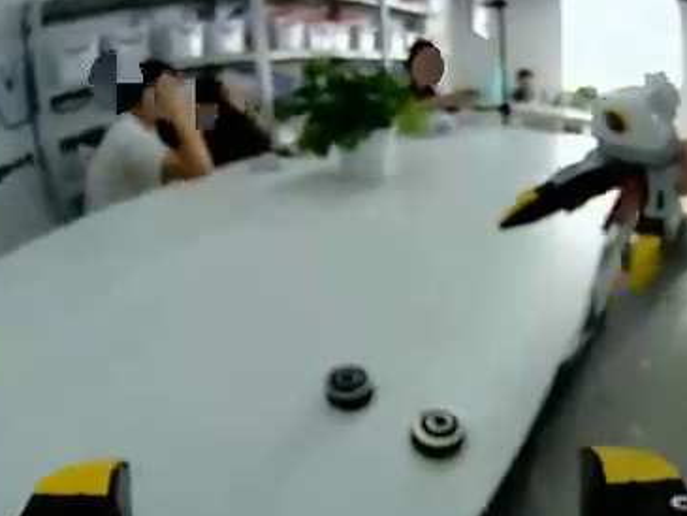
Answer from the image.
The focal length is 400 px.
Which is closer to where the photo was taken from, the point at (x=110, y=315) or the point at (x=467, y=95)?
I'd say the point at (x=110, y=315).

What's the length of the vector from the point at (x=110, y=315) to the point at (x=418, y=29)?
Just about 4395mm.

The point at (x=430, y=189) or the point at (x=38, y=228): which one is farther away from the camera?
The point at (x=38, y=228) is deeper.

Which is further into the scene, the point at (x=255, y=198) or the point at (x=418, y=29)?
The point at (x=418, y=29) is further away.

